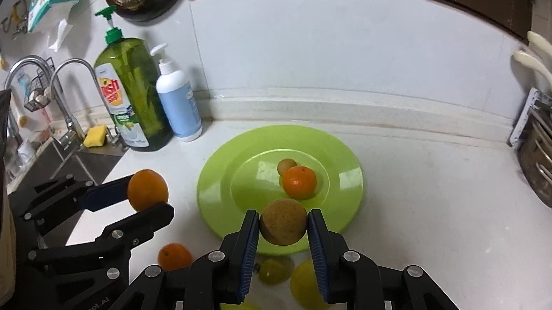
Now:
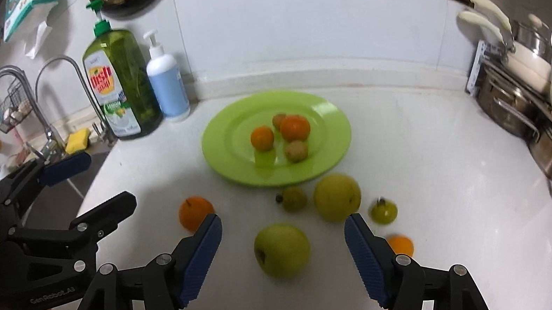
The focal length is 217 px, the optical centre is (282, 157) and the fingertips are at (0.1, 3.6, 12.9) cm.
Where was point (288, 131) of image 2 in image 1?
[289, 186]
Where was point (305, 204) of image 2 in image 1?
[283, 279]
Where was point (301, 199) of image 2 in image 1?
[281, 274]
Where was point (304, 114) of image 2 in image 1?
[316, 160]
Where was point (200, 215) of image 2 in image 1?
[182, 261]
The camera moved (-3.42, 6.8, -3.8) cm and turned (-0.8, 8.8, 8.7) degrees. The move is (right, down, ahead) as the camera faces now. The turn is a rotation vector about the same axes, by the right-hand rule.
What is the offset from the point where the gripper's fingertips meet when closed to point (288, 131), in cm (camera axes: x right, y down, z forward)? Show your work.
In image 1: (289, 186)
Lens distortion: small
With the camera's turn undone = (289, 186) rotated by (0.8, -8.8, -8.7) degrees = (260, 184)
Parallax in y = 184 - 131 = 53 px
Pixels from centre = 184 - 157 = 27 px
Depth = (focal length * move down - pixels from centre * move ahead) / parallax = (217 * 6.8 - 27 * (-3.8)) / 53 = (1475.6 - (-102.6)) / 53 = 1578.2 / 53 = 29.8 cm
Right of the camera = (x - centre x) * depth / focal length = (288 - 282) * 29.8 / 217 = 0.8 cm
Down from the camera = (y - centre y) * depth / focal length = (131 - 157) * 29.8 / 217 = -3.6 cm
Offset = (right, down, depth) - fingertips = (0.8, -3.6, 29.8) - (0.1, 3.6, 12.9) = (0.7, -7.2, 16.9) cm
Would the fingertips close on that exact spot? no
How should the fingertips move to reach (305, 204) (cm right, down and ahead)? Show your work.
In image 1: (283, 279)
Lens distortion: too large to triangulate
Depth by eye ~ 22.8 cm
Right of the camera = (x - centre x) * depth / focal length = (305 - 282) * 22.8 / 217 = 2.4 cm
Down from the camera = (y - centre y) * depth / focal length = (204 - 157) * 22.8 / 217 = 4.9 cm
Offset = (right, down, depth) - fingertips = (2.4, 4.9, 22.8) - (0.1, 3.6, 12.9) = (2.3, 1.3, 9.9) cm
Would the fingertips close on that exact spot? no
